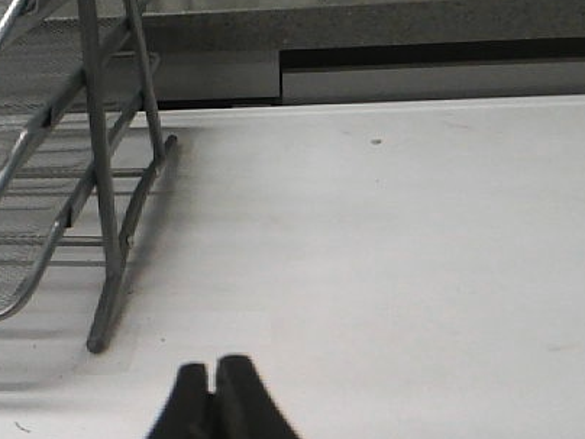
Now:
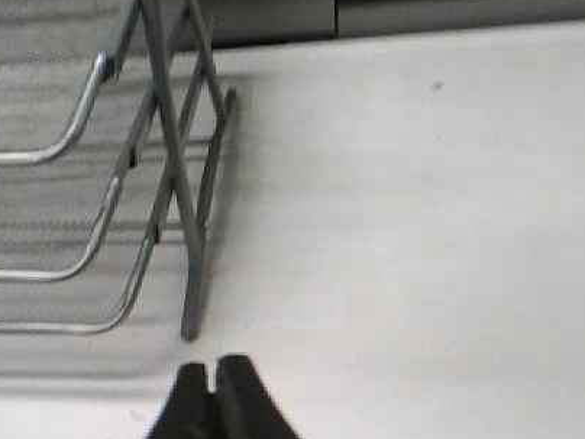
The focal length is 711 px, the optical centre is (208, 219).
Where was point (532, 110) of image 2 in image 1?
[470, 163]
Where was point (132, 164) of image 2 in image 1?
[47, 124]
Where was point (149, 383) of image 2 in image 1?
[41, 395]
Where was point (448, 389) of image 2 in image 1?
[382, 403]
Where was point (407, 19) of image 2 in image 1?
[349, 86]
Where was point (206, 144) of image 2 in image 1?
[139, 172]
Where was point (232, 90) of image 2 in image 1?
[172, 137]
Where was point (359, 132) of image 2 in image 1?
[298, 175]
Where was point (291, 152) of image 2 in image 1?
[227, 189]
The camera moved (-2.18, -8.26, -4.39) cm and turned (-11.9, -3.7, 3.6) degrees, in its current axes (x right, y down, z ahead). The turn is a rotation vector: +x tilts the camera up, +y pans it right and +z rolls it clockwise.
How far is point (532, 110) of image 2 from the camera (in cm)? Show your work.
Match in image 1: (470, 163)
Lens distortion: small
Without the rotation = (470, 163) rotated by (11.9, 3.7, -3.6) degrees = (527, -13)
Shift in y = -13 − 110 = -123 px
Pixels from centre = -13 − 219 = -232 px
Depth = (focal length × move down − pixels from centre × move ahead) / shift = (711 × (-8.26) − (-232) × (-4.39)) / (-123) = (-5872.86 − 1018.48) / (-123) = -6891.34 / (-123) = 56.0 cm
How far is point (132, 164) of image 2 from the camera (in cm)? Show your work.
Match in image 1: (47, 124)
Lens distortion: small
Without the rotation = (47, 124) rotated by (11.9, 3.7, -3.6) degrees = (77, -21)
Shift in y = -21 − 164 = -185 px
Pixels from centre = -21 − 219 = -240 px
Depth = (focal length × move down − pixels from centre × move ahead) / shift = (711 × (-8.26) − (-240) × (-4.39)) / (-185) = (-5872.86 − 1053.6) / (-185) = -6926.46 / (-185) = 37.4 cm
